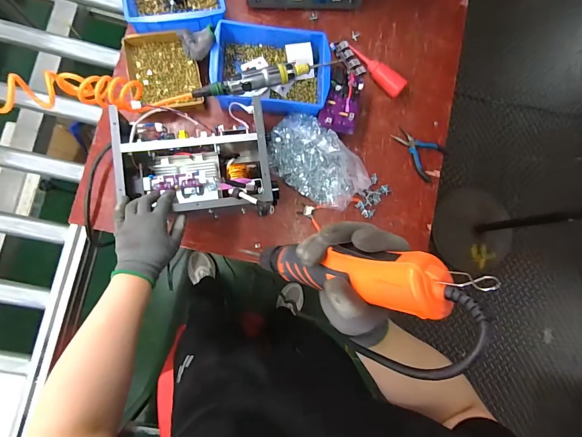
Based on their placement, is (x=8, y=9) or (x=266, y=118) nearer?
(x=266, y=118)

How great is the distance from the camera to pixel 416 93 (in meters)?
0.836

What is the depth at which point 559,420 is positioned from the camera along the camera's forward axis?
5.142 ft

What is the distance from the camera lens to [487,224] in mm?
1511

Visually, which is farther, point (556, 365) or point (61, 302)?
point (556, 365)

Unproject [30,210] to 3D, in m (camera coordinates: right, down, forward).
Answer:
(-0.766, -0.023, 1.009)

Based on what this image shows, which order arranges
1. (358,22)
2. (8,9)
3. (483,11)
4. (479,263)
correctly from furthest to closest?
1. (483,11)
2. (479,263)
3. (8,9)
4. (358,22)

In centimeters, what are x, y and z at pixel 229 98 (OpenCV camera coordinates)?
(-13.1, -26.1, 72.4)

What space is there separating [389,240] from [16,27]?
1072 millimetres

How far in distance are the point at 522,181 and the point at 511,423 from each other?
1.175 m

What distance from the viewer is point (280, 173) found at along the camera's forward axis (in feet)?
2.490

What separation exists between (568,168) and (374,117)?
114.8 centimetres

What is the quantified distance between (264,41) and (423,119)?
0.431 meters

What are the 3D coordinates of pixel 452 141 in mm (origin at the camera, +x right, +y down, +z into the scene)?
(941, -446, 1868)

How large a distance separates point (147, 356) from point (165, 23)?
1.341 meters

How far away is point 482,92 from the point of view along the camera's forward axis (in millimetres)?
2041

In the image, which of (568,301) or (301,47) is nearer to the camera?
(301,47)

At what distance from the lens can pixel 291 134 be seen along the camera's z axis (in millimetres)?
737

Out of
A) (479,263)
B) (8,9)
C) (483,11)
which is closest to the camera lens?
(8,9)

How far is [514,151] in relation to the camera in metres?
1.633

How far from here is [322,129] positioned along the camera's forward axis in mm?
751

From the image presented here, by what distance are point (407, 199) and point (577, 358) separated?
5.297 ft

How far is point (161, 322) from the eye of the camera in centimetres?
152.8
